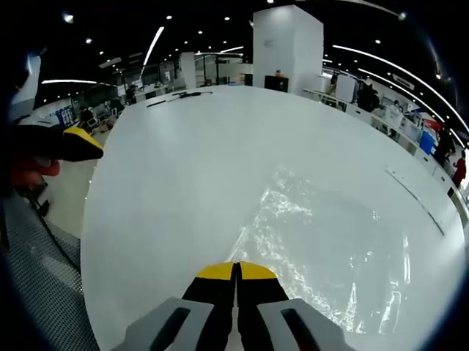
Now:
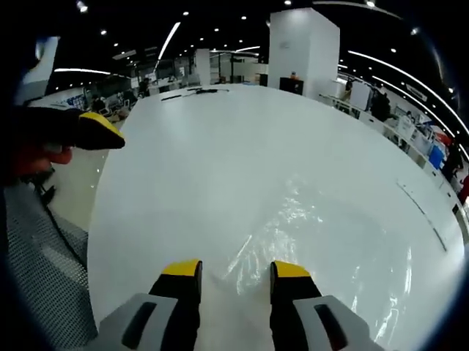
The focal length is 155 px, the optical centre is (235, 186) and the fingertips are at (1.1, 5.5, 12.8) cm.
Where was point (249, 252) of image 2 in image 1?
[239, 250]
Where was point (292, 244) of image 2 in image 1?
[280, 239]
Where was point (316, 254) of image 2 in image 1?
[307, 247]
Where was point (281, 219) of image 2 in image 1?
[269, 214]
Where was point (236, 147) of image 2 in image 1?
[220, 147]
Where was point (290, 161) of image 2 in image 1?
[275, 156]
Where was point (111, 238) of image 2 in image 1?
[104, 242]
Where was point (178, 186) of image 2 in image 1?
[165, 187]
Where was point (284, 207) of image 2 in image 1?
[271, 201]
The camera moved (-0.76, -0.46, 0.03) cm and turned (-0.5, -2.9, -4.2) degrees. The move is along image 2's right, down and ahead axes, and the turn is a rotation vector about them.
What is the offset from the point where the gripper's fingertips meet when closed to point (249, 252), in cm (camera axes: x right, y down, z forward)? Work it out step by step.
Match in image 1: (239, 250)
Lens distortion: small
Without the rotation = (239, 250) rotated by (0.5, 2.9, 4.2) degrees = (242, 249)
Parallax in x = 242 - 249 = -7 px, too small to triangulate
Depth ≈ 13.8 cm
Right of the camera ≈ 1.4 cm
Down from the camera ≈ 6.3 cm
From the fingertips = (right, down, depth) - fingertips = (1.4, 6.3, 13.8) - (1.1, 5.5, 12.8) = (0.3, 0.8, 1.0) cm
Would the fingertips close on that exact spot? maybe
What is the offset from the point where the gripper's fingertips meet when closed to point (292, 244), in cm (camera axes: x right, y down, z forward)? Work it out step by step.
Match in image 1: (280, 239)
Lens distortion: small
Without the rotation = (280, 239) rotated by (0.5, 2.9, 4.2) degrees = (284, 242)
Parallax in x = 284 - 292 = -8 px, too small to triangulate
Depth ≈ 14.3 cm
Right of the camera ≈ 5.8 cm
Down from the camera ≈ 5.9 cm
From the fingertips = (right, down, depth) - fingertips = (5.8, 5.9, 14.3) - (1.1, 5.5, 12.8) = (4.7, 0.4, 1.5) cm
Would the fingertips close on that exact spot? no
